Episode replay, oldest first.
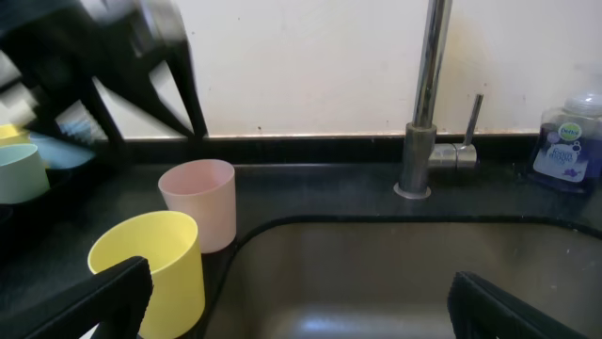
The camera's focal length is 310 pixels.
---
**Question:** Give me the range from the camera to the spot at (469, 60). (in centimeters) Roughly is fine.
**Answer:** It's 44cm away.

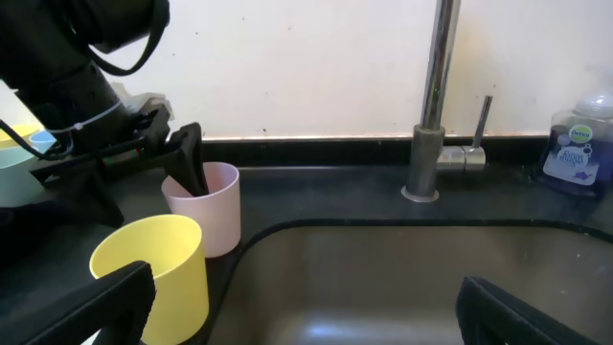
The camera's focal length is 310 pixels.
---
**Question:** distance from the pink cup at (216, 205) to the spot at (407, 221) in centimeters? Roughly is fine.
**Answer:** About 22cm, straight-line.

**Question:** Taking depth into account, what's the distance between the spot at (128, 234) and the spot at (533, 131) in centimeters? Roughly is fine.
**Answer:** Just about 55cm.

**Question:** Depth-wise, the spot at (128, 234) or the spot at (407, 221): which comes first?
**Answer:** It looks like the spot at (128, 234) is nearer.

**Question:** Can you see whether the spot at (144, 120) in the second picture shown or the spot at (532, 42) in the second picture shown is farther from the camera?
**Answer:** The spot at (532, 42) in the second picture shown is the farther one.

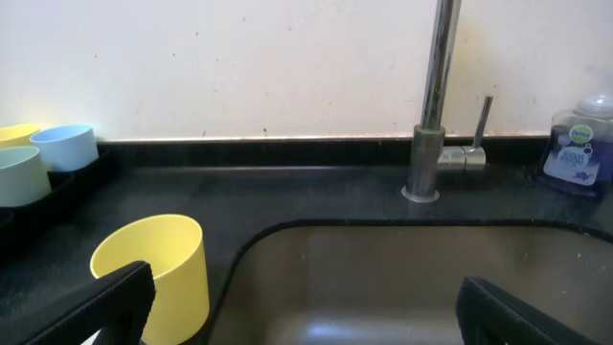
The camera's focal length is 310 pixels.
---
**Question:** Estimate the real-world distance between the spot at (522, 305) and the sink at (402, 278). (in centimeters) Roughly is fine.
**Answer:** approx 29cm

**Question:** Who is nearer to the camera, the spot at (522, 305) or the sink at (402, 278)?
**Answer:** The spot at (522, 305) is closer.

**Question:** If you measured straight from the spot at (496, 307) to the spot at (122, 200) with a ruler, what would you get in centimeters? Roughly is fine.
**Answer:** Straight line: 48cm.

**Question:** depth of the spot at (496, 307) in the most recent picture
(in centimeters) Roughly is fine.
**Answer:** About 8cm from the camera.

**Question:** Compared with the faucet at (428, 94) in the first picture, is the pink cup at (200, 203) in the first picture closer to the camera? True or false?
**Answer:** True

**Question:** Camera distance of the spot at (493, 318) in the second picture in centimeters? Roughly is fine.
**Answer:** Around 8cm.

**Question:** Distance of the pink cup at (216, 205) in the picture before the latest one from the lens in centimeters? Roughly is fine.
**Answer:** It's 30cm away.

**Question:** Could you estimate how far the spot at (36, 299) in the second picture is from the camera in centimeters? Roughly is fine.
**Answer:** Its depth is about 29cm.

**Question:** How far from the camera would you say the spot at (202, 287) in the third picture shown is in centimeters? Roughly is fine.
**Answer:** 25cm.

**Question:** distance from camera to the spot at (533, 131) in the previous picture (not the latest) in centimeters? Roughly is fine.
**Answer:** Its depth is about 48cm.

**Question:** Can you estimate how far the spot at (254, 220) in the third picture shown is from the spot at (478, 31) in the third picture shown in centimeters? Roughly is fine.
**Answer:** Estimated: 39cm.

